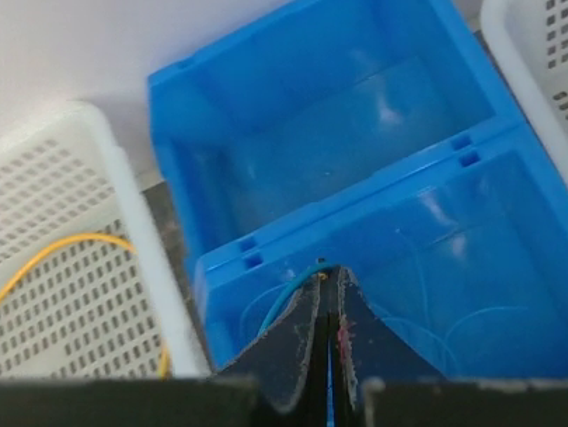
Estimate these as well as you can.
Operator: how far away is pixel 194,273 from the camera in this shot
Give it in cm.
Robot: Roughly 37.6 cm.
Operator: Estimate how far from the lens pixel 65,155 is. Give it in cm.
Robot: Around 44.3 cm.
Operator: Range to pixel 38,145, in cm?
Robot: The depth is 42.8 cm.
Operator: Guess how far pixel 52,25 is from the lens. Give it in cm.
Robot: About 35.2 cm from the camera.
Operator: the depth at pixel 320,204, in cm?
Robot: About 31.4 cm from the camera.
